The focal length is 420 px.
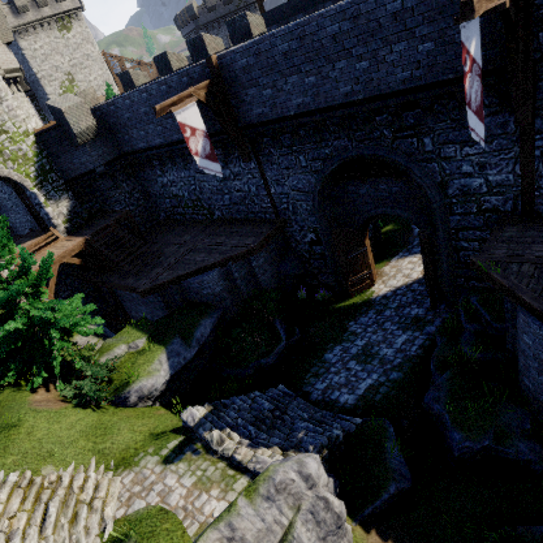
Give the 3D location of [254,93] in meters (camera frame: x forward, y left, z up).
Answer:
(16.04, 0.69, 6.49)

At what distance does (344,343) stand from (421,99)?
28.6ft

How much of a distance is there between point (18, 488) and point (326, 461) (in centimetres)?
814

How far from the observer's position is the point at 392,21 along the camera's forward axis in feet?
39.9

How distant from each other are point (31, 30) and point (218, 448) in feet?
188

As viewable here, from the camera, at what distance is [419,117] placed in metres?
13.6

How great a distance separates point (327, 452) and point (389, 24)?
11.8 meters

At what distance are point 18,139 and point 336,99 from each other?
15858 millimetres

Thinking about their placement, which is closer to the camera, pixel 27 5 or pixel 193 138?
pixel 193 138

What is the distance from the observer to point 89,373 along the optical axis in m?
13.4

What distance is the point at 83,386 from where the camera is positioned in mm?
12892

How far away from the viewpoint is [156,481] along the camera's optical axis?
1040 centimetres

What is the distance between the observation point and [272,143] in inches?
689

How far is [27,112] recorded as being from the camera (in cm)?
2586

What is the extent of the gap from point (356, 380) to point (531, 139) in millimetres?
8660

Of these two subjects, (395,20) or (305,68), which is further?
(305,68)

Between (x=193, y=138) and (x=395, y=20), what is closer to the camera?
(x=395, y=20)

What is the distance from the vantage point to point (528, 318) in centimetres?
1021

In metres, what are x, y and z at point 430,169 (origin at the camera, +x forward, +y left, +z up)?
(14.33, -5.12, 3.23)

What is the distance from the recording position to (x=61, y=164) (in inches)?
867

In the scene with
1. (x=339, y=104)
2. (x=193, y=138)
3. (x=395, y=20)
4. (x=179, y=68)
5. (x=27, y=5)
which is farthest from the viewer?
(x=27, y=5)

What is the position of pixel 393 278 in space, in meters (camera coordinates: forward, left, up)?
(19.81, -5.62, -0.40)

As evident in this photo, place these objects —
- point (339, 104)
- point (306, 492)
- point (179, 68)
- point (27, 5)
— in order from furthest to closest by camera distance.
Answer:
point (27, 5) > point (179, 68) > point (339, 104) > point (306, 492)
